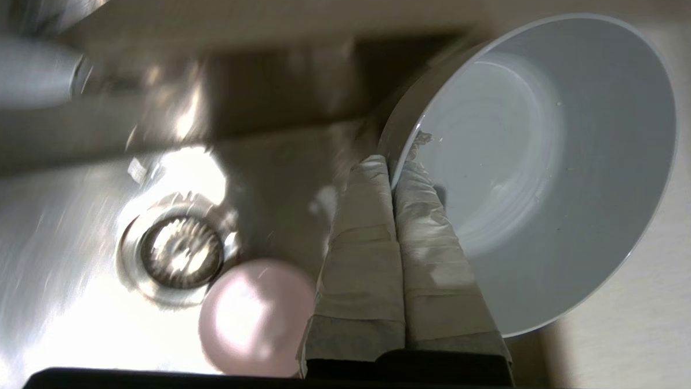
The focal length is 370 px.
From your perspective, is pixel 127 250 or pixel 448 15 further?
pixel 127 250

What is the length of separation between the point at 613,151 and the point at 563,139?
2.2cm

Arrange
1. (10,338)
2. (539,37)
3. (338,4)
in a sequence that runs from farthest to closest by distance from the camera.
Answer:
(10,338) > (338,4) > (539,37)

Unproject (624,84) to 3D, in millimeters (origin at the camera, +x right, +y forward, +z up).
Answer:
(117, 153, 46)

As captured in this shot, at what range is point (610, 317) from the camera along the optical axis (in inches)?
10.26

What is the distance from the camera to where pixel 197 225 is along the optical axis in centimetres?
38.7

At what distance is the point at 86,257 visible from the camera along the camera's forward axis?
14.20 inches

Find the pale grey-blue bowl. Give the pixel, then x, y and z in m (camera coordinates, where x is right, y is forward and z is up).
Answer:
(546, 174), at (0.104, 0.191, 0.010)

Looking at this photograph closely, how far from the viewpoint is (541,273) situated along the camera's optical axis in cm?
18.1

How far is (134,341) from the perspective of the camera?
0.37 meters

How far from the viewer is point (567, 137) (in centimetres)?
18.3

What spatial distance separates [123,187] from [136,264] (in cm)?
7.7

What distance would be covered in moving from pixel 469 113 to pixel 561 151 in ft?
0.18

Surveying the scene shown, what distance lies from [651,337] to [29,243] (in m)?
0.52

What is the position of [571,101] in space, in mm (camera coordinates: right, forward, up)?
(107, 173, 44)

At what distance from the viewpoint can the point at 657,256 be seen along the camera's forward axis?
0.897ft

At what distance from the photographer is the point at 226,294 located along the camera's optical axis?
0.39m

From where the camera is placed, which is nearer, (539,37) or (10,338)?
(539,37)
